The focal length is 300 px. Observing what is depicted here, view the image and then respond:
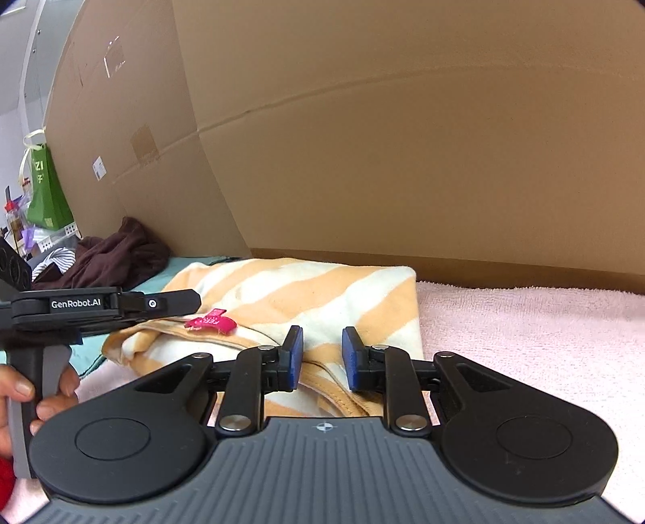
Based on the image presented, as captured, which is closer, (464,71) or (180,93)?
(464,71)

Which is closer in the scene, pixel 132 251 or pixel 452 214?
pixel 452 214

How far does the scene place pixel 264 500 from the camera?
36 mm

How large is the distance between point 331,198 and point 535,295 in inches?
5.64

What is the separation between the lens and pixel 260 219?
246 millimetres

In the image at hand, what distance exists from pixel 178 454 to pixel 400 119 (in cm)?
17.2

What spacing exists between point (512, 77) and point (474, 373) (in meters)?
0.136

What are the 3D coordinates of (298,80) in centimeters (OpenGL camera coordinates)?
(-1.9, 12.2, -16.9)

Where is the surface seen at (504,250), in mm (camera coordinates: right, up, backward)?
(101, 9, -151)

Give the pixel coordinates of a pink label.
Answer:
(212, 322)

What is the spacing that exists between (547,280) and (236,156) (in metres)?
0.239

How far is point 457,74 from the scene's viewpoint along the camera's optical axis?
0.395 feet

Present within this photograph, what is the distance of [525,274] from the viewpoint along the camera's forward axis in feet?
0.491

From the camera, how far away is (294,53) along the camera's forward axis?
0.525 feet

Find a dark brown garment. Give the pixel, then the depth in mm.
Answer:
(113,254), 347 mm

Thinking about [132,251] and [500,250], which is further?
[132,251]

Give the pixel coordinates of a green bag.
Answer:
[43,189]

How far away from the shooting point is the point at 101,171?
1.275 feet

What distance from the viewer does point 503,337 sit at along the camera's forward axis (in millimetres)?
127

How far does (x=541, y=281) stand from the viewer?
0.477 feet
